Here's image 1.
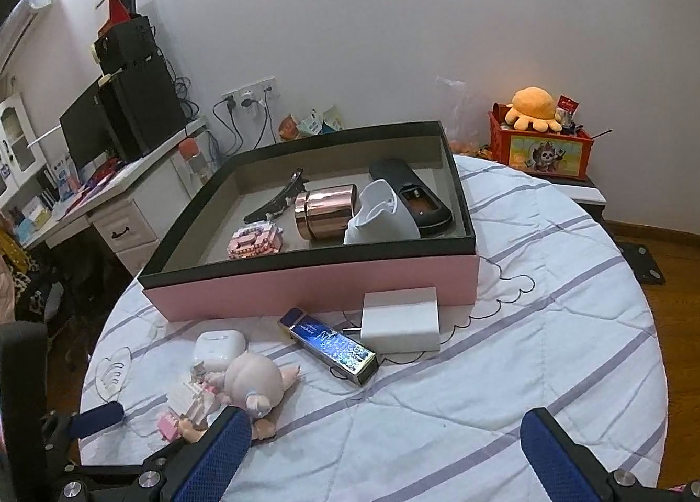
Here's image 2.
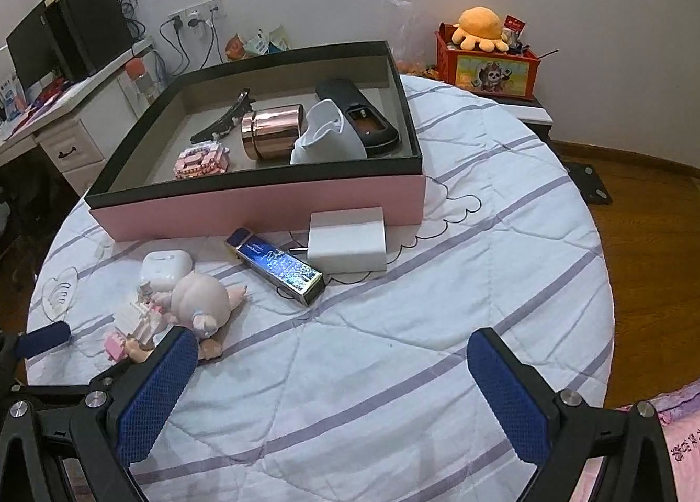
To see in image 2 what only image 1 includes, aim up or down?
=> up
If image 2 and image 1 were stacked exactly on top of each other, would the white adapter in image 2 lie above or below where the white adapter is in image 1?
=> above
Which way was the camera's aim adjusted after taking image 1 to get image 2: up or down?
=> down
